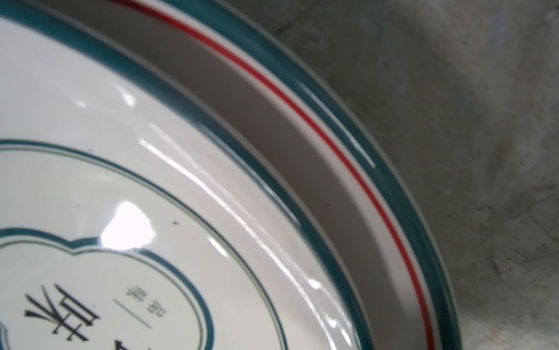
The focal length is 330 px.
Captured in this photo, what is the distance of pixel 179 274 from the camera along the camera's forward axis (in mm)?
105

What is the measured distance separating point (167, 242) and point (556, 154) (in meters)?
0.104

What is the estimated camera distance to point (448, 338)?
2.91 inches

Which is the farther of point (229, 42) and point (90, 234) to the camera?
point (90, 234)

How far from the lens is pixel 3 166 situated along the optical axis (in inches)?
4.33

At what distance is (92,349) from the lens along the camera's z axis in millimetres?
132

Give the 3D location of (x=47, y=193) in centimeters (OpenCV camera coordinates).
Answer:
(-6.0, 0.6, 11.0)

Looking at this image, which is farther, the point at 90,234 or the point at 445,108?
the point at 90,234

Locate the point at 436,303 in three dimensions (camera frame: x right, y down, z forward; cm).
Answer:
(3.8, 3.0, 7.3)

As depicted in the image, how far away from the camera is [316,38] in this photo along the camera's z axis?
0.268 ft

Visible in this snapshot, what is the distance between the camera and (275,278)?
89 mm

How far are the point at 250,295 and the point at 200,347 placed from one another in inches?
1.26

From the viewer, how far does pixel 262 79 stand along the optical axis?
72mm

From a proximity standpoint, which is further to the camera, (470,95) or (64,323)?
(64,323)

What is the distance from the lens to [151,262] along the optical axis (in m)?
0.108

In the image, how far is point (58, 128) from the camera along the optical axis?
0.096 m

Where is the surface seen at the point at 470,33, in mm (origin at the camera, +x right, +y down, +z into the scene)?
(42, -30, 67)

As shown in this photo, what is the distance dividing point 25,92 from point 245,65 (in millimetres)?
51

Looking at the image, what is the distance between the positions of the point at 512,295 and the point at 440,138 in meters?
0.050

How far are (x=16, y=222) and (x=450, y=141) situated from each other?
12.5cm
